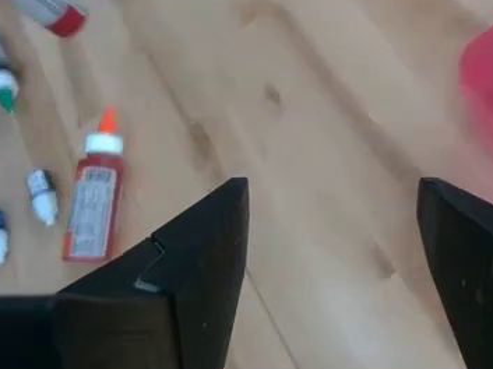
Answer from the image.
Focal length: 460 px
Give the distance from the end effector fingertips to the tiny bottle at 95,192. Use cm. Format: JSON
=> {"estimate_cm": 27.8}
